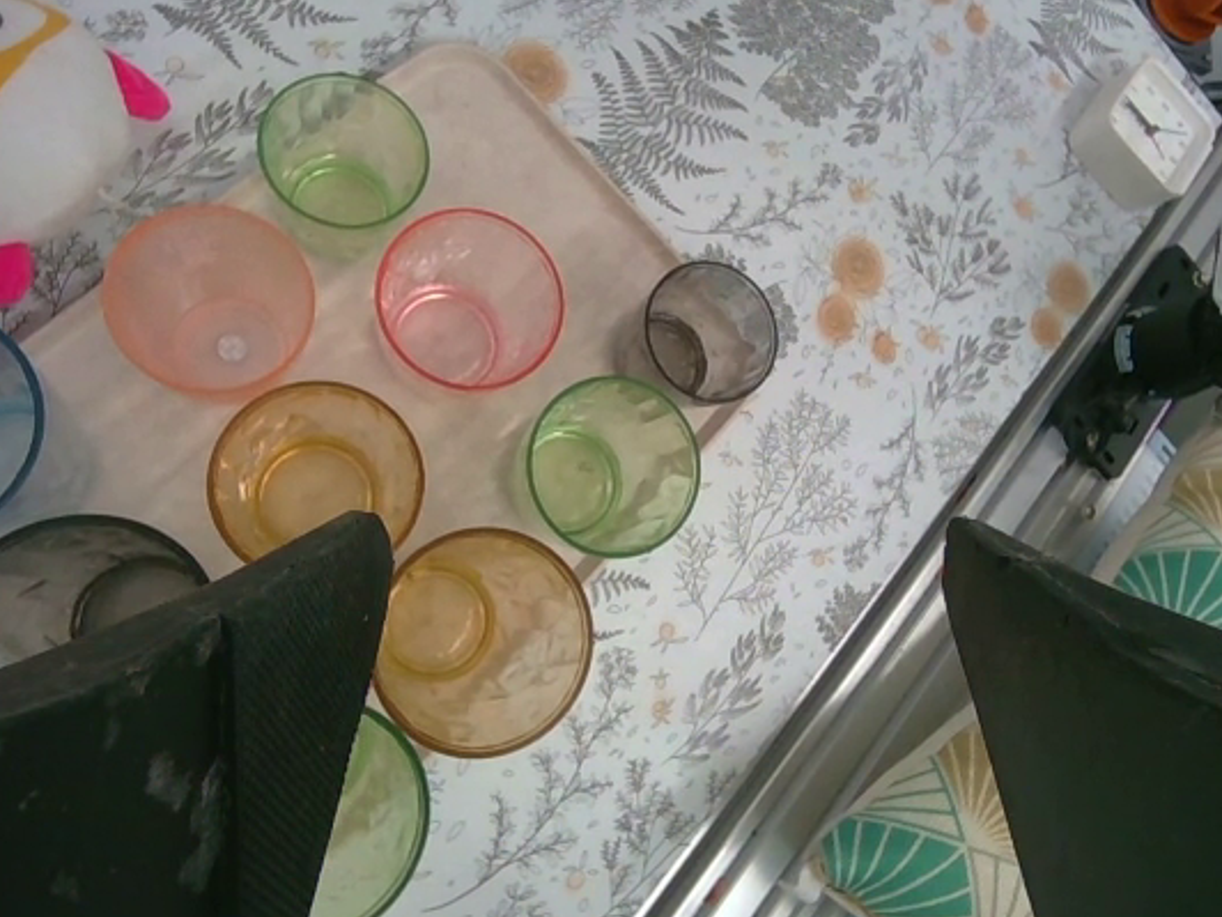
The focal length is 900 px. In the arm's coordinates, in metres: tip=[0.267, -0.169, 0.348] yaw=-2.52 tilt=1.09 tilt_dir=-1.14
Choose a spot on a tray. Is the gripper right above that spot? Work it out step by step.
Tray: pixel (129, 447)
Going straight down, the gripper lands at: (454, 566)
Error right in the picture: about -0.147 m
Error up in the picture: about 0.054 m
Picture right, in the arm's axes = (cos(yaw), sin(yaw)) = (cos(-2.52), sin(-2.52)) = (-0.813, -0.582)
Picture up, in the arm's axes = (-sin(yaw), cos(yaw)) = (0.582, -0.813)
Move = error right * picture right + error up * picture up = -0.147 * (-0.813, -0.582) + 0.054 * (0.582, -0.813) = (0.151, 0.042) m
New position = tip + move = (0.267, -0.169) + (0.151, 0.042) = (0.418, -0.127) m
Length of the move = sqrt(0.151^2 + 0.042^2) = 0.157 m
Lined up (within 0.02 m)? 0.157 >= 0.02, so no
